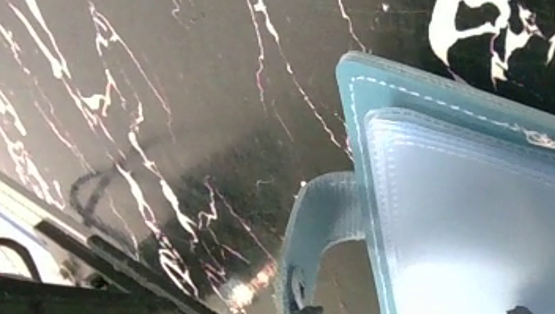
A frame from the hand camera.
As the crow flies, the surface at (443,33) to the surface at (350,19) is 2.5 centimetres.
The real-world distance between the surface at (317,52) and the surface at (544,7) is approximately 6.5 centimetres.
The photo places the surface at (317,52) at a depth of 16.6 centimetres.
